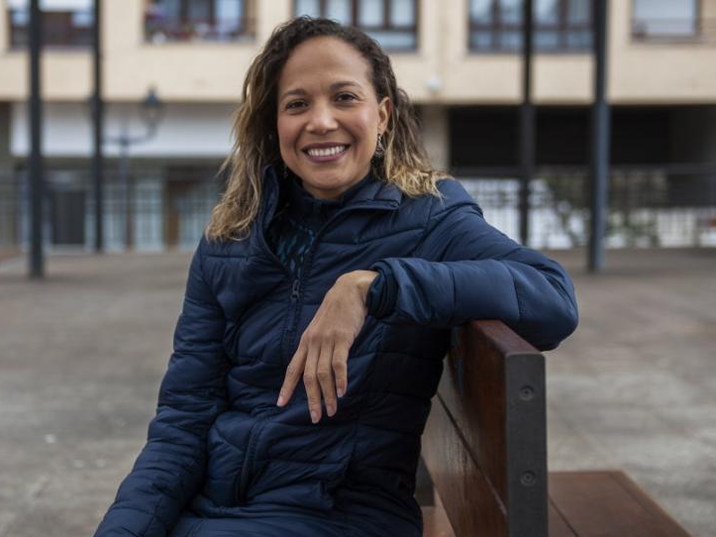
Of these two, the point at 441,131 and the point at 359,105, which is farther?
the point at 441,131

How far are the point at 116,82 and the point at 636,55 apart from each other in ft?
40.8

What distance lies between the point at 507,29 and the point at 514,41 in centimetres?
37

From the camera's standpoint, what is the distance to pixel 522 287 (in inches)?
89.9

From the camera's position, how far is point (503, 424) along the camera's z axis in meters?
1.85

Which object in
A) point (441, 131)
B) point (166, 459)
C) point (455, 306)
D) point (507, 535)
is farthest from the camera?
point (441, 131)

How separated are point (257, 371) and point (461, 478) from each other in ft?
1.63

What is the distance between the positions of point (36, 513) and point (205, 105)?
27.6 m

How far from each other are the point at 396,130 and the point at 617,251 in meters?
17.7

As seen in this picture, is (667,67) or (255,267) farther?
(667,67)

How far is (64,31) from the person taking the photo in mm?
31462

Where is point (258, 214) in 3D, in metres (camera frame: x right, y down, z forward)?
(-0.21, -0.11, 2.71)

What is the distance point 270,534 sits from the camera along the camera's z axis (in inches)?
95.2

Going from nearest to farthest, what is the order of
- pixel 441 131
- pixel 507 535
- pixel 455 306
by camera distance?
pixel 507 535, pixel 455 306, pixel 441 131

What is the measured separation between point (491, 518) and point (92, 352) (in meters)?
7.29

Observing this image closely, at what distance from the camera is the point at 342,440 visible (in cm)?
254

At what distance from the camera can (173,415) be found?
107 inches

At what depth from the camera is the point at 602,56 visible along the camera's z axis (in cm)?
1502

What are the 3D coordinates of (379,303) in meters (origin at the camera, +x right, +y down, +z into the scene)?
(0.04, 0.06, 2.23)

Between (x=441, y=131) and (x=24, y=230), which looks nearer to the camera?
(x=24, y=230)

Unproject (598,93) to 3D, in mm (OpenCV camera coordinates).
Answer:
(2744, -1995, 15011)

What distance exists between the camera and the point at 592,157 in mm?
14760

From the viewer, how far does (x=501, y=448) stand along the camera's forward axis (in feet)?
6.16
